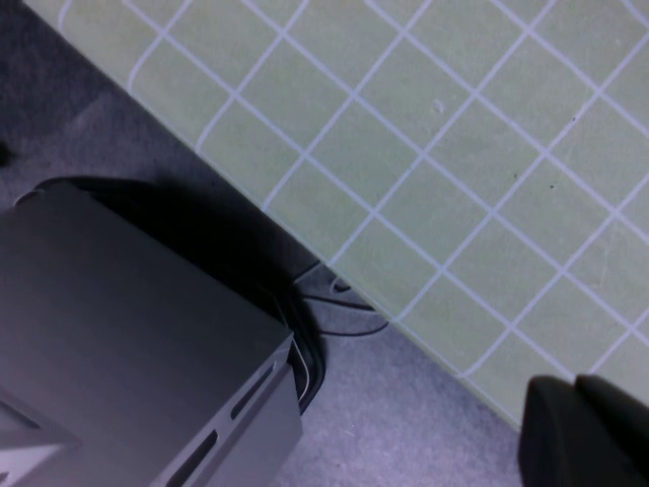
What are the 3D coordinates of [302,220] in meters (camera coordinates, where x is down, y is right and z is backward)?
(-0.020, -0.011, -0.336)

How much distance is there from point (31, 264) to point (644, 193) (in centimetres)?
68.0

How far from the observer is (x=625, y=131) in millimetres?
321

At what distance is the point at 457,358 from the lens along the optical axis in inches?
13.39

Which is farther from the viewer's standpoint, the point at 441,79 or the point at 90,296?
the point at 90,296

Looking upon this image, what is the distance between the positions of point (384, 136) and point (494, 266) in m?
0.091

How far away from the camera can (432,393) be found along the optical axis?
1.089 meters

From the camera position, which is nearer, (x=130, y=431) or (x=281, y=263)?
(x=130, y=431)

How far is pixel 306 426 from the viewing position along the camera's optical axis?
1.116m

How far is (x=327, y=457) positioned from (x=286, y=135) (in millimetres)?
903

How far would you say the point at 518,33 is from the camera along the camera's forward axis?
1.043 feet

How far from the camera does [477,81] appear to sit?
12.67 inches

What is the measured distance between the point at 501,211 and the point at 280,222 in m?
0.119

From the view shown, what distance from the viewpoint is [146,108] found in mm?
339

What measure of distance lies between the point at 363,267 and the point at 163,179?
32.10 inches

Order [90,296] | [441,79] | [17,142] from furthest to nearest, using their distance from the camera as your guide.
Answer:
1. [17,142]
2. [90,296]
3. [441,79]

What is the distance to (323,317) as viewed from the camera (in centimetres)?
109.1

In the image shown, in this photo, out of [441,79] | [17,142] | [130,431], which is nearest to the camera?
[441,79]

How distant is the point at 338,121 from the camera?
12.90 inches

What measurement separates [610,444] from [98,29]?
323 millimetres

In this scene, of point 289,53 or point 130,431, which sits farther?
point 130,431

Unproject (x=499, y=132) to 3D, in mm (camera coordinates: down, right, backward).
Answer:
(-65, 93, -324)

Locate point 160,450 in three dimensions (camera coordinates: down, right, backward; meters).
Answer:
(0.199, -0.165, -0.635)
